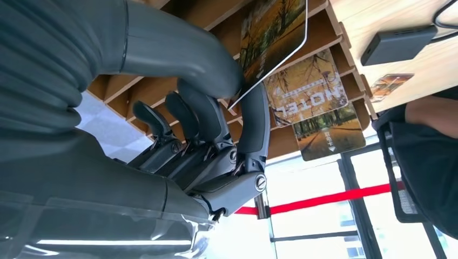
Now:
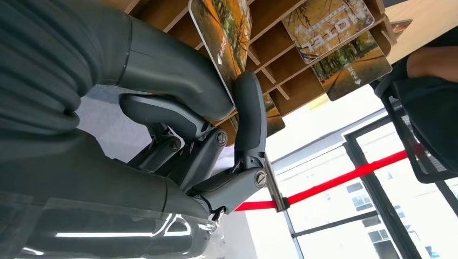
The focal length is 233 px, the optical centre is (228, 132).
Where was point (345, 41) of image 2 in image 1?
[318, 115]
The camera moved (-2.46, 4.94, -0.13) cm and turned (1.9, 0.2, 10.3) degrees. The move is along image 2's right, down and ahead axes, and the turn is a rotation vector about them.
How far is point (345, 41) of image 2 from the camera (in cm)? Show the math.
Match in image 1: (318, 115)
Lens distortion: small
Corrected for the turn = (318, 115) rotated by (-1.9, -0.2, -10.3) degrees = (313, 107)
Disparity in y = 107 - 41 = 66 px
Pixels from centre = 107 - 132 = -25 px
Depth = (focal length * move down - pixels from centre * move ahead) / disparity = (233 * 4.94 - (-25) * (-0.13)) / 66 = (1151.02 - 3.25) / 66 = 1147.77 / 66 = 17.4 cm
